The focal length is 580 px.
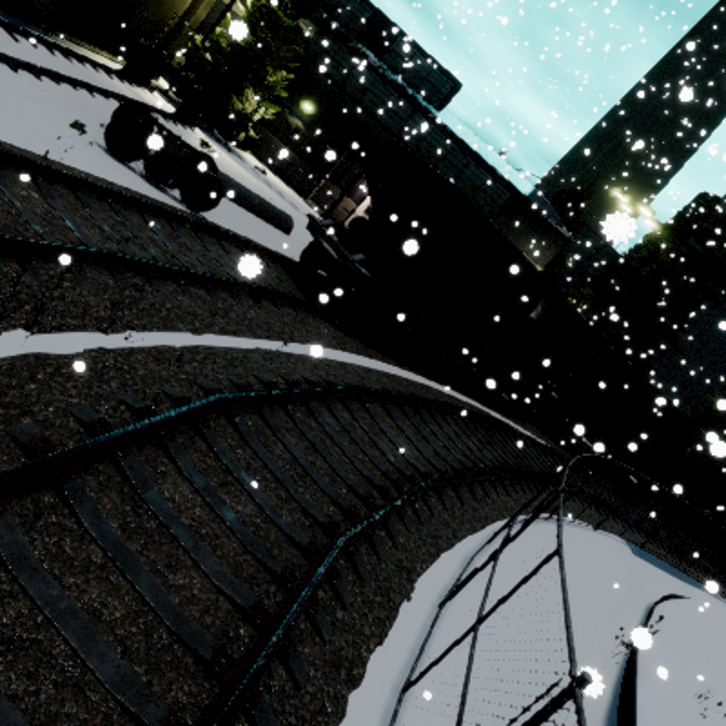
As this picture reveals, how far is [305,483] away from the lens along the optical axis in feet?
24.2

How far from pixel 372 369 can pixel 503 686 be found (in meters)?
7.62

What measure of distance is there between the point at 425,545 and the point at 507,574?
2.31 meters

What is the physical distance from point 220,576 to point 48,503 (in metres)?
1.53

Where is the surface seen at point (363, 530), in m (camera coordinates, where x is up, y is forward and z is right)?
(-1.93, 7.20, -0.01)

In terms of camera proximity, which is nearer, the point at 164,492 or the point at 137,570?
the point at 137,570

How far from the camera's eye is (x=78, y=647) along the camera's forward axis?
374 centimetres

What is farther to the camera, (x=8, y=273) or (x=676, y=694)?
(x=676, y=694)

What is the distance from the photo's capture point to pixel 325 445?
8.62 m

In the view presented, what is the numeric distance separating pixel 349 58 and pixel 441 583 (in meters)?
27.3

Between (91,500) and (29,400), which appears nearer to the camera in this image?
(91,500)

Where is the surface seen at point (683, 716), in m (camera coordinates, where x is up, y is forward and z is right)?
(-5.65, 10.60, 5.19)

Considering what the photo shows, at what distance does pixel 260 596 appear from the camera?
208 inches

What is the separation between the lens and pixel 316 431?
876cm

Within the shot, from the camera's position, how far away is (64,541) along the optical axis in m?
4.22

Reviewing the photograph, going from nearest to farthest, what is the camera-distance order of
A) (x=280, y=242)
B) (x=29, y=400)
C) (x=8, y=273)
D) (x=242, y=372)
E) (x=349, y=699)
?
1. (x=29, y=400)
2. (x=349, y=699)
3. (x=8, y=273)
4. (x=242, y=372)
5. (x=280, y=242)

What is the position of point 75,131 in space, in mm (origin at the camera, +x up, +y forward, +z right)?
(4966, 11628, -6176)

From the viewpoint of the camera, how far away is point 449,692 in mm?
6523

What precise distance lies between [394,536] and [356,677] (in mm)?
2437

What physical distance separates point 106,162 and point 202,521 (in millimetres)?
9192

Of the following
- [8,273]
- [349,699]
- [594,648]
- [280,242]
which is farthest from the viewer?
[280,242]

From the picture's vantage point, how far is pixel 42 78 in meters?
12.4

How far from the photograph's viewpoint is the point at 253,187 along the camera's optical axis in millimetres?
22009
